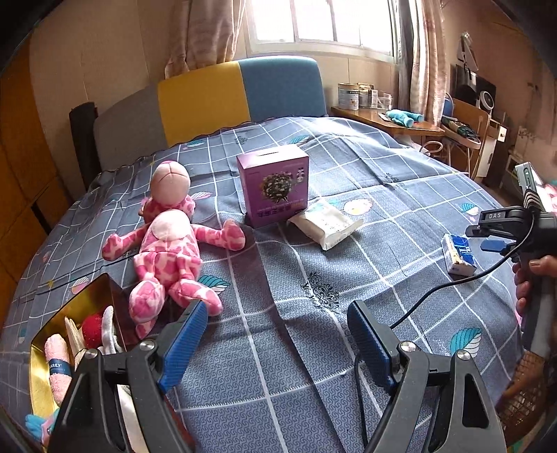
> How far into the scene is pixel column 323, row 84, counting from the camera, in cm?
102.3 cm
> Depth check: which is nearer the camera, pixel column 241, row 389 or pixel column 169, row 250?
pixel column 241, row 389
> Seen from the camera, which is farther off, pixel column 291, row 202 or pixel column 128, row 191?
pixel column 128, row 191
> For pixel column 348, row 375 and pixel column 182, row 83, which is farther from the camera?
pixel column 182, row 83
